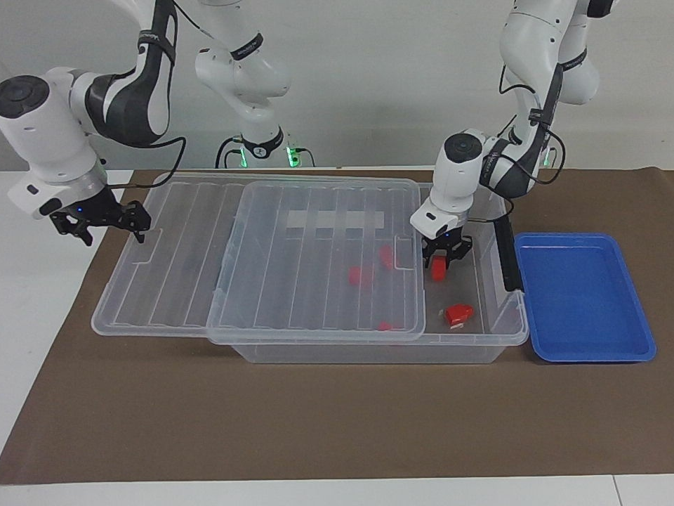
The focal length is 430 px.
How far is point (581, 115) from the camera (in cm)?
188.0
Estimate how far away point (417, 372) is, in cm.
90.1
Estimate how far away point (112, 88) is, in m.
0.64
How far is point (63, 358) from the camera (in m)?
0.90
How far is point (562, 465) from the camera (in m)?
0.80
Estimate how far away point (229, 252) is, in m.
0.86
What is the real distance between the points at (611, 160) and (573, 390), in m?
1.59
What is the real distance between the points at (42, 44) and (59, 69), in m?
1.25
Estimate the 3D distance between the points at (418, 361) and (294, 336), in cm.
29.3
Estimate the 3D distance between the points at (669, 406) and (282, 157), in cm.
118.4
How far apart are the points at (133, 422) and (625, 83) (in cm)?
199.6
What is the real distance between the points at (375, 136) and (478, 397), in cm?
136.5
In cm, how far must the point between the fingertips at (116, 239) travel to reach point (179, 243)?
12.4
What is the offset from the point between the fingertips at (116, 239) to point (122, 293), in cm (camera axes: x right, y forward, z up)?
5.7, -7.0, -9.9
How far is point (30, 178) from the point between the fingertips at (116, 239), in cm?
21.1
